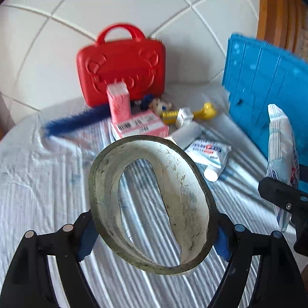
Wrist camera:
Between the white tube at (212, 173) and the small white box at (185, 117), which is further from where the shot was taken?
The small white box.
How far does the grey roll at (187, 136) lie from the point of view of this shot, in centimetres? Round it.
33 centimetres.
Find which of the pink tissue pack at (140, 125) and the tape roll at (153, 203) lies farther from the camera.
The pink tissue pack.
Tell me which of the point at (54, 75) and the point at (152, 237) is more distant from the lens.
The point at (54, 75).
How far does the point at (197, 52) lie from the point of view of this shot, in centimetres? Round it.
53 centimetres.
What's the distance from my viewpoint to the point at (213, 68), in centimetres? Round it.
61 centimetres.
